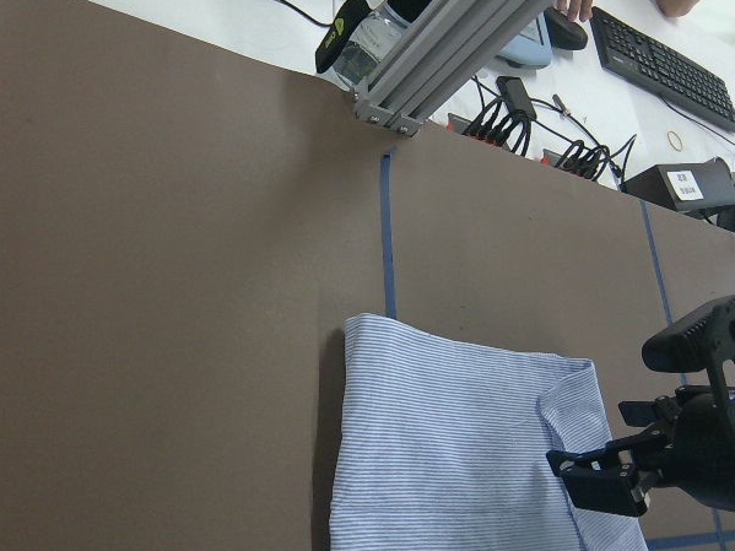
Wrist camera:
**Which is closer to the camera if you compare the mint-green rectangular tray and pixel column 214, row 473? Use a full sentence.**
No mint-green rectangular tray in view, so I can't say.

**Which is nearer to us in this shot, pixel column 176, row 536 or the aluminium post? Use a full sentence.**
Weighing pixel column 176, row 536 against the aluminium post for camera distance, the nearer is pixel column 176, row 536.

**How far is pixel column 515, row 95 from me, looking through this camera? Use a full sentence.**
From the lens, pixel column 515, row 95 is about 833 millimetres away.

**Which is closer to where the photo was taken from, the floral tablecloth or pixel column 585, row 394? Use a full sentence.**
There isn't a floral tablecloth in this view.

